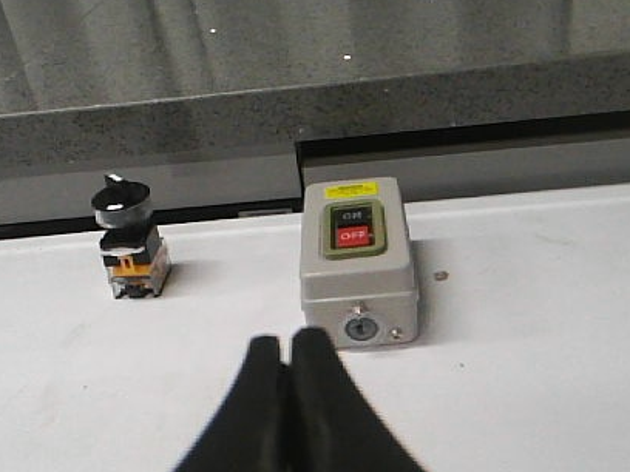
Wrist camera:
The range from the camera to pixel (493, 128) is 50 centimeters.
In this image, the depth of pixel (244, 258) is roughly 49 centimeters.
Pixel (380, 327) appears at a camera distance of 39 centimeters.
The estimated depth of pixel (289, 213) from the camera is 54 centimeters.
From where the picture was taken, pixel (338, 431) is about 9 centimeters away.
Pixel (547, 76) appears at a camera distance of 46 centimeters.
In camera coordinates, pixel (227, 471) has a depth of 8 centimeters.
